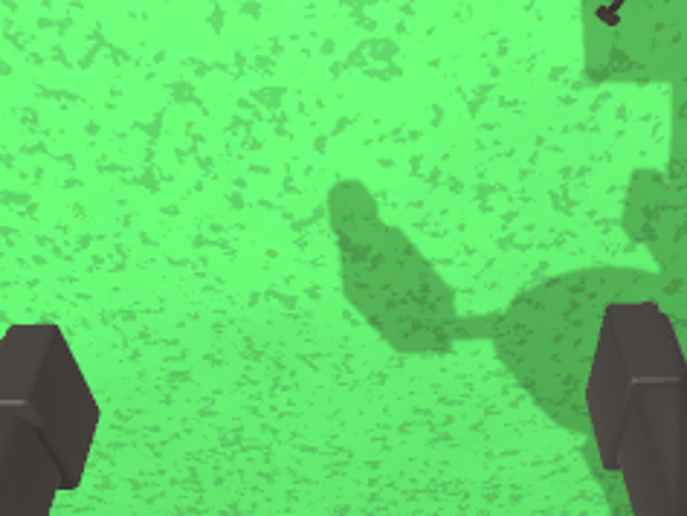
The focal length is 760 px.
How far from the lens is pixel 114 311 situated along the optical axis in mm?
304

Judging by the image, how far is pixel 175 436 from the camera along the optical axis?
367 mm

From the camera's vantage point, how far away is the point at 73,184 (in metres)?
0.257

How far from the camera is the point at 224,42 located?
0.712 feet

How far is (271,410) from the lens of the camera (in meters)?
0.353

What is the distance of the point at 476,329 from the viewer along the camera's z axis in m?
0.313

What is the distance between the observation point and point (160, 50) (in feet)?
0.719
